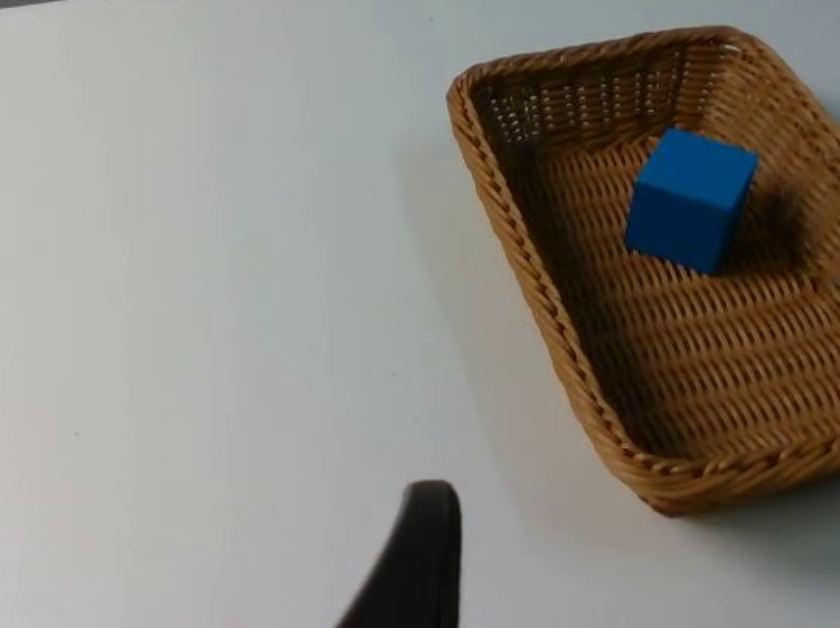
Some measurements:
width of the blue cube at 688,199	2.2 in
dist the basket at 696,273 to the blue cube at 688,199	2.1 in
